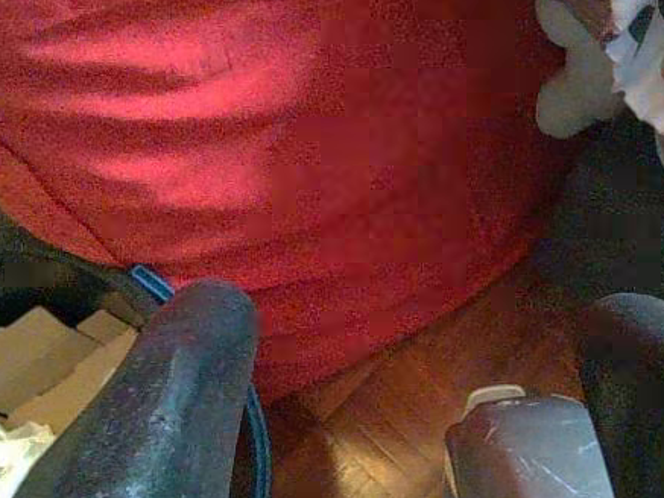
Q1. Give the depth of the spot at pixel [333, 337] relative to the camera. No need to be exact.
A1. around 0.53 m

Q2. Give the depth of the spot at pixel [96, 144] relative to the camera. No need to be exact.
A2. around 0.28 m

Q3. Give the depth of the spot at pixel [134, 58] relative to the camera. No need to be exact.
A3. around 0.25 m

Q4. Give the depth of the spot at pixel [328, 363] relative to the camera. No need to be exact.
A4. around 0.56 m

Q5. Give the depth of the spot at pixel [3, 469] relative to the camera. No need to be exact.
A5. around 0.47 m

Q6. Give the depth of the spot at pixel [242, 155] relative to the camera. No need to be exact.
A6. around 0.33 m

